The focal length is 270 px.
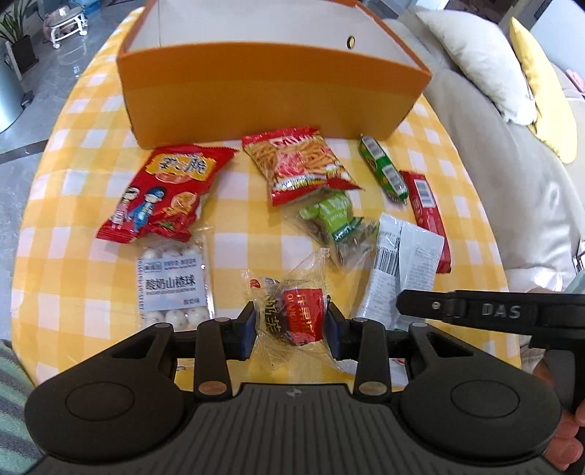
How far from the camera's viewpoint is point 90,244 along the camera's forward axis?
0.619 ft

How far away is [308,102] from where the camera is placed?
0.234 m

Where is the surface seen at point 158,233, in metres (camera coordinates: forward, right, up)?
(0.172, -0.093, 0.007)

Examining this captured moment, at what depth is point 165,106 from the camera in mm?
195

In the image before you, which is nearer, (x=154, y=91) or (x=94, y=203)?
(x=154, y=91)

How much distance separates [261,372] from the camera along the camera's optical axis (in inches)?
7.46

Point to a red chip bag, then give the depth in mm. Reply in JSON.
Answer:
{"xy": [164, 190], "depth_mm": 192}

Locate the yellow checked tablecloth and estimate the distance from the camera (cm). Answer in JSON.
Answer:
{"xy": [91, 205], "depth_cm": 20.1}

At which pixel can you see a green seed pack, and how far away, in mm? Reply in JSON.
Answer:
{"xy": [336, 223], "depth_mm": 214}

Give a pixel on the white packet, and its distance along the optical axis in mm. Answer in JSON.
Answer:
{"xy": [398, 270], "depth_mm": 213}

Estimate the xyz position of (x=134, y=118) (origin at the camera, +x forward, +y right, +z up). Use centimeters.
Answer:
(19.5, -14.3, 11.2)

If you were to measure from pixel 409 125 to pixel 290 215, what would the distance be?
0.246 meters

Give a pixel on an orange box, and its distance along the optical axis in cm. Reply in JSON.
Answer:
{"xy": [270, 99], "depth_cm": 22.1}

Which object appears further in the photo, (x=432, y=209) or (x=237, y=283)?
(x=432, y=209)

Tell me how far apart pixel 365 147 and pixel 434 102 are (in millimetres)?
432

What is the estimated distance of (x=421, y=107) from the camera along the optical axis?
1.248ft

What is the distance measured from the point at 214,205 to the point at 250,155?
0.065 meters

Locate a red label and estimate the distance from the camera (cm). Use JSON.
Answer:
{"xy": [296, 314], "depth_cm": 12.5}

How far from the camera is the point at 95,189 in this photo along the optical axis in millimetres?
208

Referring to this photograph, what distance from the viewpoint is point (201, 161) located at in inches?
8.55

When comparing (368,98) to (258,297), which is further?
(368,98)

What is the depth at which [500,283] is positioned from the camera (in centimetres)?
28.1

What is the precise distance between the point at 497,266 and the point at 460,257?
0.081 metres
